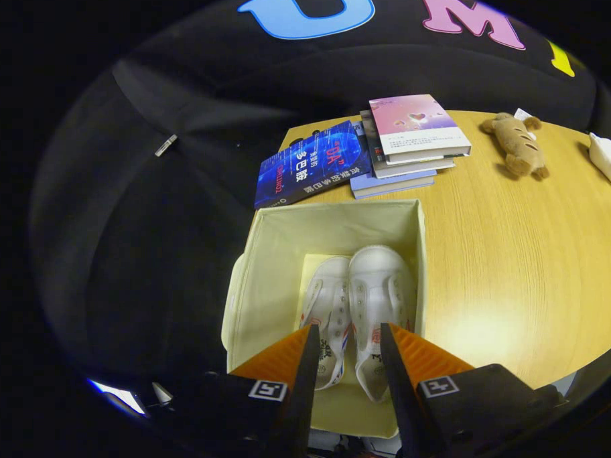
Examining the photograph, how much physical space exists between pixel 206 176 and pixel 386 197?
676mm

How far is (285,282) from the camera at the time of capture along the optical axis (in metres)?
0.31

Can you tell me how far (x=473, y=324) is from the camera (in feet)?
0.75

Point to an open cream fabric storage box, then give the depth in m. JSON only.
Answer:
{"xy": [264, 272], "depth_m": 0.270}

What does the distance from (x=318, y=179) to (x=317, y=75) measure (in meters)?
0.40

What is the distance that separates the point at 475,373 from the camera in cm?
4.7

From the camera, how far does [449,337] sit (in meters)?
0.24

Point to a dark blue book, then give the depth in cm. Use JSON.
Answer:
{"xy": [311, 164], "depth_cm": 43.6}

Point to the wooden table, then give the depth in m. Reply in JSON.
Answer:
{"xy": [519, 258], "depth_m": 0.230}

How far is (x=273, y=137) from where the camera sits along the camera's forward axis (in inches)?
30.05

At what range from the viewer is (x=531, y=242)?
0.23 metres

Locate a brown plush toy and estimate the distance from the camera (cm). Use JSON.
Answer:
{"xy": [516, 144], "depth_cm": 25.9}

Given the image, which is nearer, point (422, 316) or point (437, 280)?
point (422, 316)

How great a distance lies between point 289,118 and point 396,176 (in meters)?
0.50

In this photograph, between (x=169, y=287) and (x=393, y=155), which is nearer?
(x=393, y=155)

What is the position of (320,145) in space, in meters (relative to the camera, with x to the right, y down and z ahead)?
(0.026, -0.209, 0.451)

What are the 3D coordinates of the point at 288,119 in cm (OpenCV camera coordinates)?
(-7.9, -43.3, 67.9)

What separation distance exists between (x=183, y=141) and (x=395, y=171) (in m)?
0.75

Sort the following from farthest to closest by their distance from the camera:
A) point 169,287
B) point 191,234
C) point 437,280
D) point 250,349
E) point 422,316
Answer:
point 191,234 → point 169,287 → point 437,280 → point 250,349 → point 422,316

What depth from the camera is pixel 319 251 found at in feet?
1.17

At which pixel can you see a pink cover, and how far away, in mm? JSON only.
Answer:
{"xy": [415, 127], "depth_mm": 336}

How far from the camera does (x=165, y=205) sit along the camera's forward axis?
626 millimetres
